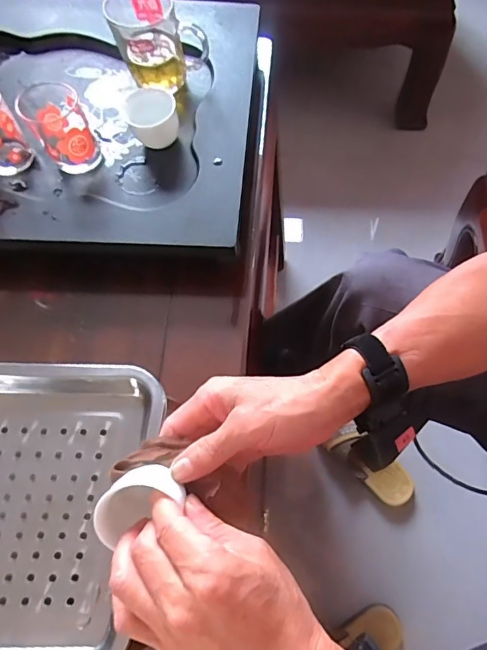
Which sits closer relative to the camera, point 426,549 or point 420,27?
point 426,549

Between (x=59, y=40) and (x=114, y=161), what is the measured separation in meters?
0.203

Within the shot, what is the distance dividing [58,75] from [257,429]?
511 millimetres

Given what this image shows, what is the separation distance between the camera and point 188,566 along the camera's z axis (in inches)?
10.17

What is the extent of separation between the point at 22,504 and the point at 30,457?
38 mm

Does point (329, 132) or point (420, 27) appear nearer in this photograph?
point (420, 27)

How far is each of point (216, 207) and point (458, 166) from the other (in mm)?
1071

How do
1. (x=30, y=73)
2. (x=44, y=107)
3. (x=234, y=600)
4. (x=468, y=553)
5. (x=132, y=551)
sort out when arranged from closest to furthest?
(x=234, y=600) → (x=132, y=551) → (x=44, y=107) → (x=30, y=73) → (x=468, y=553)

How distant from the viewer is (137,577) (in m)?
0.275

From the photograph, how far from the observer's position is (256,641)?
253mm

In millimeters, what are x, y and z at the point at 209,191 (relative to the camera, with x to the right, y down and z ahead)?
(-27, -137, 491)

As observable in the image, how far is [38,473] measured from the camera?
413 mm

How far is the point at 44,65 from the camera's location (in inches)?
23.70

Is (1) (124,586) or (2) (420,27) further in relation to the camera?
(2) (420,27)

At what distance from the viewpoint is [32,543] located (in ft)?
1.276

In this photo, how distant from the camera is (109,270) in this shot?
1.726ft

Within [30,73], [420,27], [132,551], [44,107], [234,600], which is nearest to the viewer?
[234,600]

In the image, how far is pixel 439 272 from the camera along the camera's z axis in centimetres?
41.6

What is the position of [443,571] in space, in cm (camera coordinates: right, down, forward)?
(38.9, 47.8, 78.4)

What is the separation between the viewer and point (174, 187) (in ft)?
1.644

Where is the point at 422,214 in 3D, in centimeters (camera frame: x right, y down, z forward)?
(56.9, -34.0, 133.7)

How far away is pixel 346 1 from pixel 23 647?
45.96 inches

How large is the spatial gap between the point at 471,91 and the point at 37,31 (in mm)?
1006
